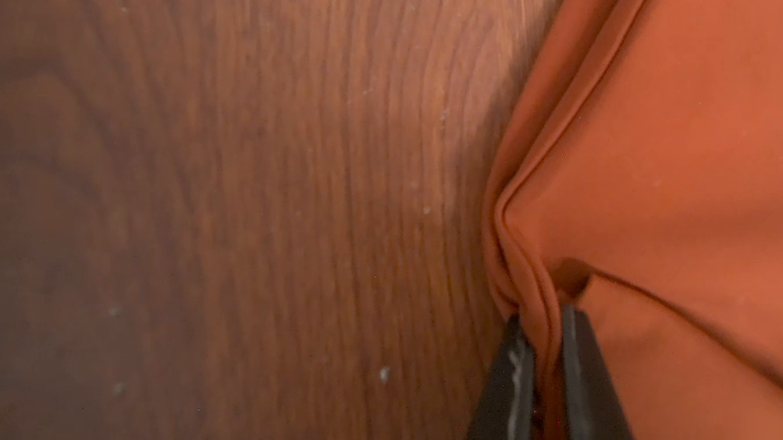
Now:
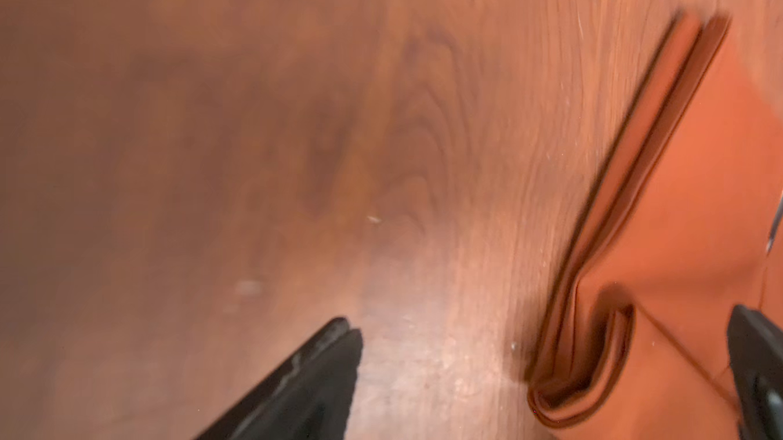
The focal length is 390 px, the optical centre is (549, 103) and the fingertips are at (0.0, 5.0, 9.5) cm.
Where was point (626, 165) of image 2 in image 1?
out of view
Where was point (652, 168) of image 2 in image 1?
out of view
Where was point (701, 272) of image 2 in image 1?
out of view
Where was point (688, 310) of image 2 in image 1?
[755, 272]
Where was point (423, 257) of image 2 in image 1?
[107, 247]
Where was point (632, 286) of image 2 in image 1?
[629, 225]
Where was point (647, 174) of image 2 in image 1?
out of view
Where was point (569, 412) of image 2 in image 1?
out of view
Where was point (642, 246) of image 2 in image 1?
[651, 142]
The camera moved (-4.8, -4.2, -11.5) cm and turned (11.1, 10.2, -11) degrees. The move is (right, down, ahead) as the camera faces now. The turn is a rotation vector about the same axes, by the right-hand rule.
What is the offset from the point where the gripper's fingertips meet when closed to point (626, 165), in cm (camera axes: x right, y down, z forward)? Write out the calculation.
Same point in image 1: out of view, so can't triangulate
Depth ≈ 22.4 cm
Right of the camera ≈ 4.5 cm
Down from the camera ≈ 3.3 cm
From the fingertips = (right, down, depth) - fingertips = (4.5, 3.3, 22.4) - (0.0, 5.0, 9.5) = (4.5, -1.7, 12.9) cm
Between the fingers? no
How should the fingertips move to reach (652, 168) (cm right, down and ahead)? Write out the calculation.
Same point in image 1: out of view, so can't triangulate
Depth ≈ 22.6 cm
Right of the camera ≈ 6.0 cm
Down from the camera ≈ 3.6 cm
From the fingertips = (right, down, depth) - fingertips = (6.0, 3.6, 22.6) - (0.0, 5.0, 9.5) = (6.0, -1.4, 13.1) cm
Between the fingers? no
